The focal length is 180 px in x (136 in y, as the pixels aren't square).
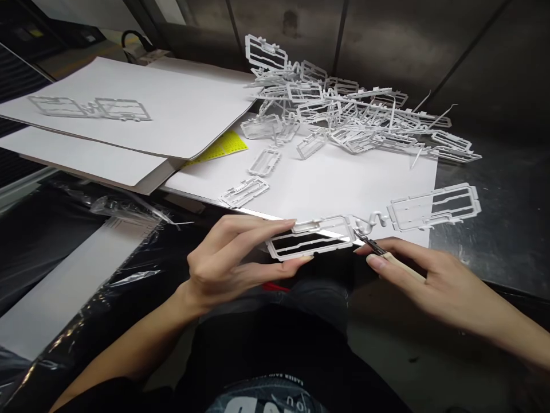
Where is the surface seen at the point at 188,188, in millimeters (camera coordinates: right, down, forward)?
(-160, -44, 372)

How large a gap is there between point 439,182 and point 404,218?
274 mm

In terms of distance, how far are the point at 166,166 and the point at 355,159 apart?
372mm

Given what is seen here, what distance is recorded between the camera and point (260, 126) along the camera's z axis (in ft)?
1.363

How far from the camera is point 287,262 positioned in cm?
18.1

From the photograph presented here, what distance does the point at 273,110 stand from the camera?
0.478m

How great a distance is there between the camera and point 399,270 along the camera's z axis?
0.146 m

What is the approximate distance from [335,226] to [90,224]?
2.861 feet

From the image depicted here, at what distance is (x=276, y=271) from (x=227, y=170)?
0.946 feet

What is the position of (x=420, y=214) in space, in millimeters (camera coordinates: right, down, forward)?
(144, 11, 162)

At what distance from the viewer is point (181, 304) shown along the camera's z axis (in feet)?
0.677

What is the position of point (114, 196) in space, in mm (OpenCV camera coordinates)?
(-380, -33, 503)

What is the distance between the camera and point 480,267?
246mm

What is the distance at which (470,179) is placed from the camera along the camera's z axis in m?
0.318

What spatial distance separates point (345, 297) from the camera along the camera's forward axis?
45.7 cm

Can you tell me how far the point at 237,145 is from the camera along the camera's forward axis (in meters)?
0.418

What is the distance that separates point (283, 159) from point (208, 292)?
0.318 m

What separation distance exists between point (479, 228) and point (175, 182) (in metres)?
0.569
